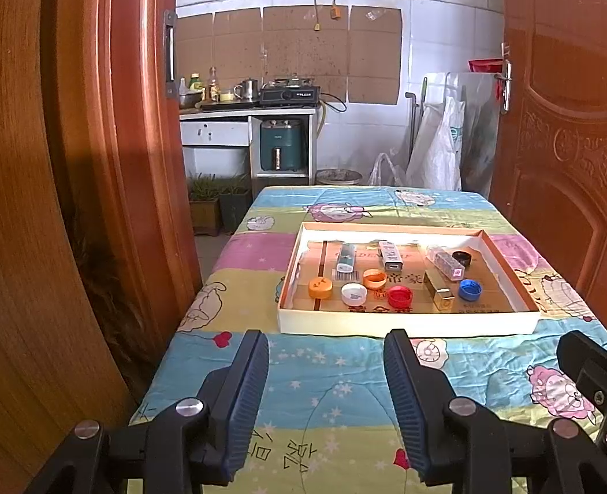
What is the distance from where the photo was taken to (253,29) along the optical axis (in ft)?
6.50

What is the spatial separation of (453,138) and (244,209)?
1.23m

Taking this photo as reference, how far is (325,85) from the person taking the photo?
6.907 feet

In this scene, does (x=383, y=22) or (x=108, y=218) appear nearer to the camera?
(x=108, y=218)

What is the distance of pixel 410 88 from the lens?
2.06 m

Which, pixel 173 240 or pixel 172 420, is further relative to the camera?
pixel 173 240

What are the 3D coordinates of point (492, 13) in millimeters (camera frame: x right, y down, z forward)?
(1230, -1568, 1736)

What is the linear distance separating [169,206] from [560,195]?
0.92 m

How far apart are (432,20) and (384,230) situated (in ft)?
6.70

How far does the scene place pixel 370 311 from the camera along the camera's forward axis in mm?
407

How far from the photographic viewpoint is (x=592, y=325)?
344 mm

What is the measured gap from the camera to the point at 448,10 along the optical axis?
1.79m

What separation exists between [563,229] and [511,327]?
0.62 metres

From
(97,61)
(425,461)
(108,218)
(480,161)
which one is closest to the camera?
(425,461)

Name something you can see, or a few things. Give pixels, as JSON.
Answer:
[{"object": "shallow cardboard tray", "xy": [408, 323]}]

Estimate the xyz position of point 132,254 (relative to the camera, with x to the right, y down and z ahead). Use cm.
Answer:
(-16.9, 0.7, 32.2)

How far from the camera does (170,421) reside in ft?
0.24

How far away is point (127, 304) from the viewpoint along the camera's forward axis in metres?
0.32
